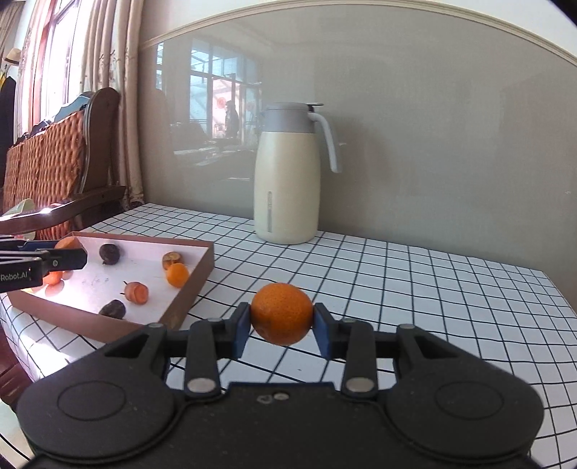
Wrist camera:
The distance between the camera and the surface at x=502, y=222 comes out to 449 mm.
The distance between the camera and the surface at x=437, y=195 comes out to 498 mm.
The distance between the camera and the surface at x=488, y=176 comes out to 435 mm.
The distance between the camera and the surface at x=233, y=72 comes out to 570 mm.
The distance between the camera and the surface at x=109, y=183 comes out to 747 mm.
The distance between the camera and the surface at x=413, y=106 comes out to 454 mm.
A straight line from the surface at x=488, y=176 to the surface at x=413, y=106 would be 218 mm long.
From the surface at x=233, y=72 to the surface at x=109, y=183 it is 537 mm.
